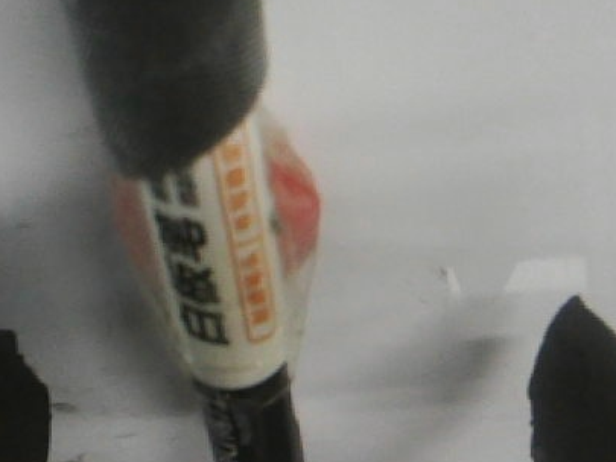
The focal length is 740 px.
checking depth order, pixel <514, 110> or pixel <139, 110> nearer the camera?
=> Pixel <139, 110>, by the look of it.
checking depth order, pixel <546, 31> or pixel <127, 22> nearer the camera?
=> Pixel <127, 22>, by the look of it.
How much distance separates the camera from the orange-labelled white marker at <219, 291>? No need to be exact.
=> About 93 mm from the camera.
Where along the depth axis is pixel <17, 400>, counting from the camera? No need to be exact.
=> Maybe 97 mm.
Along the viewing direction, how far away is pixel <241, 227>? No need to be exact.
=> Estimated at 89 mm.
I want to know how far pixel <423, 2> is from the camera. No need to be exact.
=> Somewhere near 102 mm.
